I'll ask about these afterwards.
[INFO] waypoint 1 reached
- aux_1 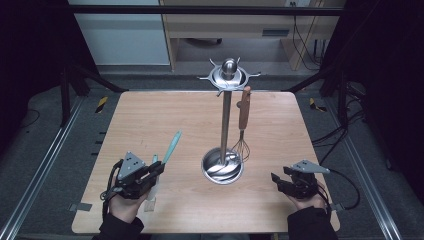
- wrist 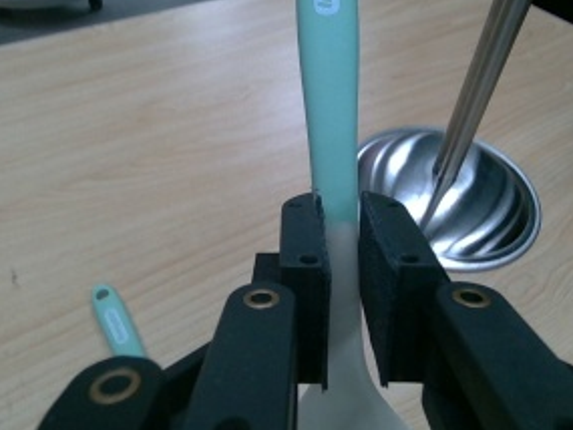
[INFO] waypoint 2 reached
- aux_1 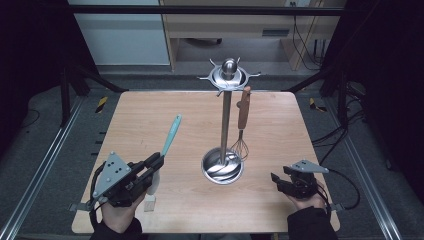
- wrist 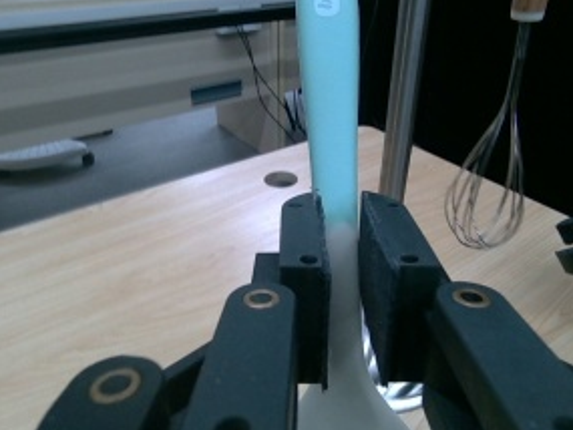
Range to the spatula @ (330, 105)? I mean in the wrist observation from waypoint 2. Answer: approximately 9.8 cm
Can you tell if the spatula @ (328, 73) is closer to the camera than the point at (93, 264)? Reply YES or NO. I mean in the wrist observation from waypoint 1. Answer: YES
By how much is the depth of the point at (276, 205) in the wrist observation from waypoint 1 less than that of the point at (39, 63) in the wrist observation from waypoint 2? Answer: 96.2 cm
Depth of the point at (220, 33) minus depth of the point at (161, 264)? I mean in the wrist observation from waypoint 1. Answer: approximately 19.4 cm
